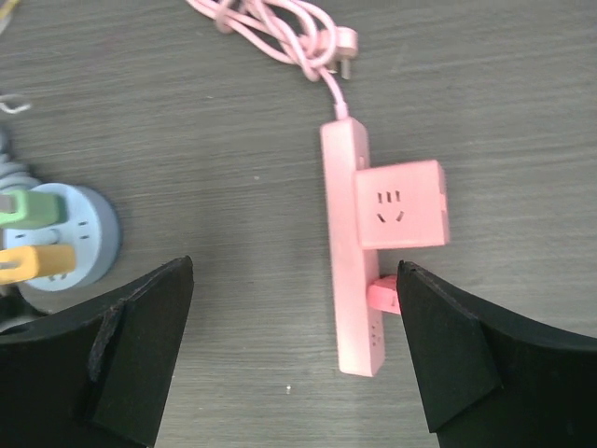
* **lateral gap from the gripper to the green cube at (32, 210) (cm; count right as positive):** -22
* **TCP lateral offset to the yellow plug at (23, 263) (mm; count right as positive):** -217
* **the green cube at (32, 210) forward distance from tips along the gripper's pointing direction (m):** 0.11
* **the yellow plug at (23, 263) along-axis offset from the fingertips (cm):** 8
